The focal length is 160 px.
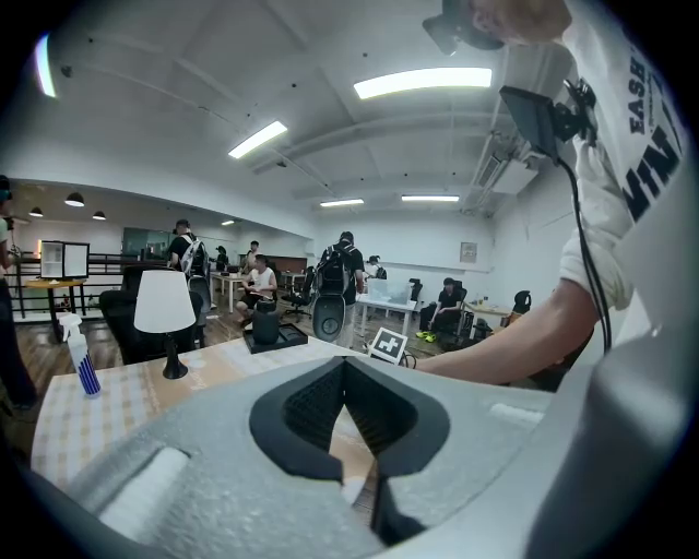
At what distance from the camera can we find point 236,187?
10.067 ft

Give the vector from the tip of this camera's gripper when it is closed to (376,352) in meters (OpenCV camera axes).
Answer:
(0.051, 0.097, 0.201)

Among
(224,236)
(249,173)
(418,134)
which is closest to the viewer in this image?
(418,134)

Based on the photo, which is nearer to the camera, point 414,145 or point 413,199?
point 414,145

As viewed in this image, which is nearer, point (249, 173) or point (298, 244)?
point (249, 173)

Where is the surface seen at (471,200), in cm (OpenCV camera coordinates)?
(314.4, -194.7, 338.1)

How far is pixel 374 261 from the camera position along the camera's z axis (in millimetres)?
3970

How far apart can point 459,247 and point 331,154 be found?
4.007 meters

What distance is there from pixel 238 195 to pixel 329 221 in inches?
116.31

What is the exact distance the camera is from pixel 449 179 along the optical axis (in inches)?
119.61

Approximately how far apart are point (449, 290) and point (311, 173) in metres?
4.062

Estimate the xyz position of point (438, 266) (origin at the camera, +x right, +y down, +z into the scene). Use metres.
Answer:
(2.573, -0.285, 4.294)

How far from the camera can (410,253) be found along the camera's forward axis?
180.01 inches

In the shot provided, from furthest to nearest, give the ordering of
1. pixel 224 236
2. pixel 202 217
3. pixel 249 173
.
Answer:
pixel 224 236, pixel 202 217, pixel 249 173

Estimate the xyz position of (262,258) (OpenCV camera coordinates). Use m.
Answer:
(-1.354, -0.304, 2.478)

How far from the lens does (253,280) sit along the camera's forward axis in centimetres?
251.5

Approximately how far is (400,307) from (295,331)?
1519 millimetres

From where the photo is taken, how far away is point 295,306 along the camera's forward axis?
357.6 centimetres

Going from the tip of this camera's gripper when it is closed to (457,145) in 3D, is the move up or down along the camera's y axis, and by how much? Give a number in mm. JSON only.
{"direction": "up", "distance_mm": 2325}

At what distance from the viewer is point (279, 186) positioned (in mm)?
4102

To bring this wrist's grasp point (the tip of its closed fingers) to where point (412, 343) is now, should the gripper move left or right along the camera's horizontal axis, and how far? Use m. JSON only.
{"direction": "right", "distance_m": 1.136}

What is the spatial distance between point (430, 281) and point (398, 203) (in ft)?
7.885

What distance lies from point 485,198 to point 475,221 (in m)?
1.119

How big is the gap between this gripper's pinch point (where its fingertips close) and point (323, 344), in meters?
0.825

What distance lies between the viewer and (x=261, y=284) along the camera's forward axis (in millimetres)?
2484

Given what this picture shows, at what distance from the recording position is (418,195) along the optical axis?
3120 mm

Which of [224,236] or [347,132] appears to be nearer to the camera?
[347,132]
